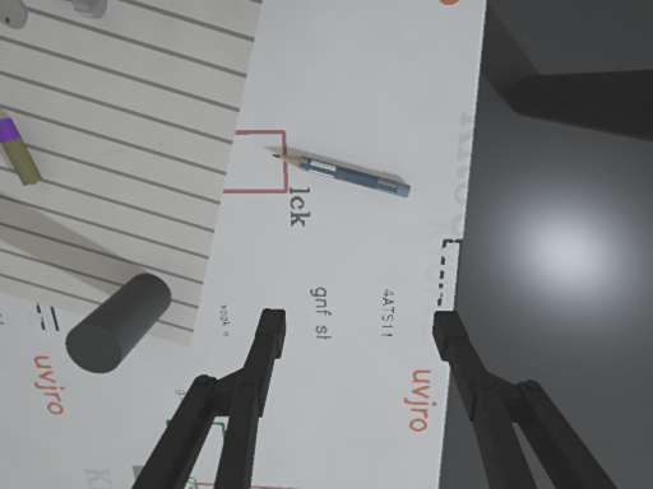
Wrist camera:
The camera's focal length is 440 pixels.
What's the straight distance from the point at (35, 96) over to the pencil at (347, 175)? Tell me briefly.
Estimated: 242 mm.

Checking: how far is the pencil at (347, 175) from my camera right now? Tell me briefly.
Approximately 325 mm.

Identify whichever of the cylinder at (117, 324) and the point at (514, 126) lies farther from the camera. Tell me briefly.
I'd go with the point at (514, 126).

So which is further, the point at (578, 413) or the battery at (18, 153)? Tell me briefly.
Farther: the point at (578, 413)

